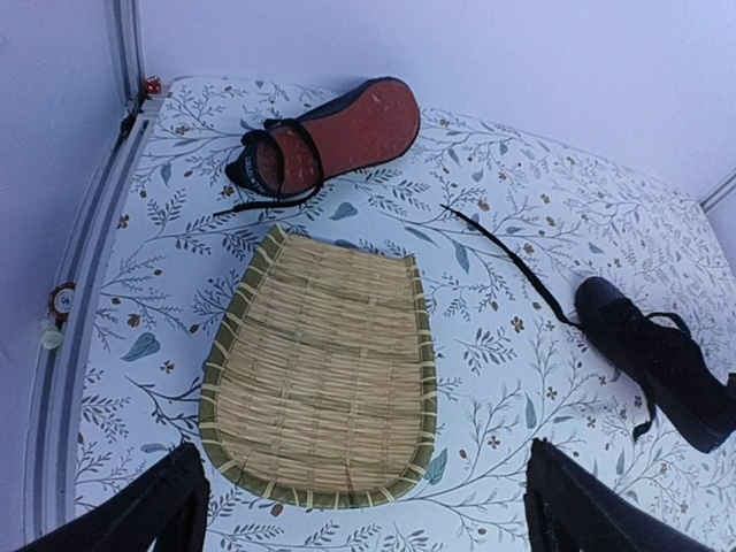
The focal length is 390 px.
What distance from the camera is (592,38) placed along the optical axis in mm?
410

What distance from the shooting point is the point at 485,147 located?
0.51 meters

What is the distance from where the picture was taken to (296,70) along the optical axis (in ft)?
1.49

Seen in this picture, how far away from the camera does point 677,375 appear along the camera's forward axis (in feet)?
0.95

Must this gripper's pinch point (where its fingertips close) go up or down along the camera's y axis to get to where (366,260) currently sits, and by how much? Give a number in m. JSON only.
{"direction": "up", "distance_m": 0.061}

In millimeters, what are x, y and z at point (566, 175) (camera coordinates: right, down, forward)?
(313, -148, 541)

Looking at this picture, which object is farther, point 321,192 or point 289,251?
point 321,192

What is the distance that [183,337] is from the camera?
0.934ft

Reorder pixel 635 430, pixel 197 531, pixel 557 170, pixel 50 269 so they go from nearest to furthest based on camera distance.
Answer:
pixel 197 531
pixel 50 269
pixel 635 430
pixel 557 170

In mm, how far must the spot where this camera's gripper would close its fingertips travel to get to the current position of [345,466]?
185

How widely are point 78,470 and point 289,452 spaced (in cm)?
16.4

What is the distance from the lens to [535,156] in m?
0.54

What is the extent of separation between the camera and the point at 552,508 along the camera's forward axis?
7.7 cm

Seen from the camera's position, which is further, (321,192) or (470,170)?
(470,170)

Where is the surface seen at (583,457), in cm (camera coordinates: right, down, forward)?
(22.0, 18.7, 32.1)

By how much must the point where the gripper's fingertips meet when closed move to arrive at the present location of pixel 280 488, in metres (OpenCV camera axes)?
(-0.055, 0.090, 0.131)

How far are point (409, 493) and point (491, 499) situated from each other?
76 millimetres

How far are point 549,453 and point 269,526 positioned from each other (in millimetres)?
234

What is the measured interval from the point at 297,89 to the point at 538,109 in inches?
14.17

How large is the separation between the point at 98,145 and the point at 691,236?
39.72 inches

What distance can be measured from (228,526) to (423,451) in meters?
0.15

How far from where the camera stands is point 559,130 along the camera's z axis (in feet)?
1.84

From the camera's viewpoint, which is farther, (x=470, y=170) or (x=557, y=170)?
(x=557, y=170)

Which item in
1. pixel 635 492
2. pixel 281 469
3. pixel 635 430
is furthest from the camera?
pixel 635 430

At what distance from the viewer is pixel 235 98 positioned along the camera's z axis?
0.43m

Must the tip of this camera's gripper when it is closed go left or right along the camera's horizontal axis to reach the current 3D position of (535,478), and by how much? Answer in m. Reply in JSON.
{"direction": "right", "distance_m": 0.045}

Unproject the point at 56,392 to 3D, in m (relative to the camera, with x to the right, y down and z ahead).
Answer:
(-0.256, 0.101, 0.246)
